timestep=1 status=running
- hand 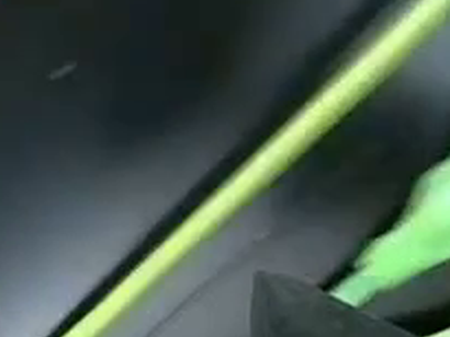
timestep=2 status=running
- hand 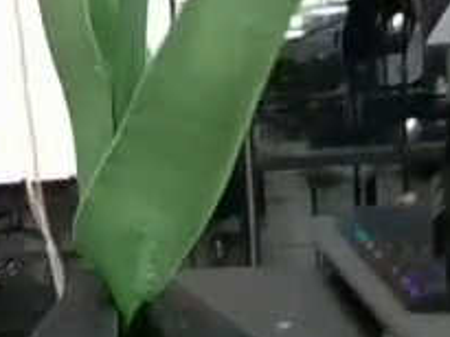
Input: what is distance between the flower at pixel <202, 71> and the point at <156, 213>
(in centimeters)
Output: 2.0
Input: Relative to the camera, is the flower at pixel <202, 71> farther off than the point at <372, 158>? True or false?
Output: false
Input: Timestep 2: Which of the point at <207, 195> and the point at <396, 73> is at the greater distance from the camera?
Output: point at <396, 73>
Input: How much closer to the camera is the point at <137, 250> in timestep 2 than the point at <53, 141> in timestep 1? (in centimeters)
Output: 3.8
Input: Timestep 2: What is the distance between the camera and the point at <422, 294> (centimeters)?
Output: 76.0
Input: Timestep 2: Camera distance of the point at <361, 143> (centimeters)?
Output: 357.3
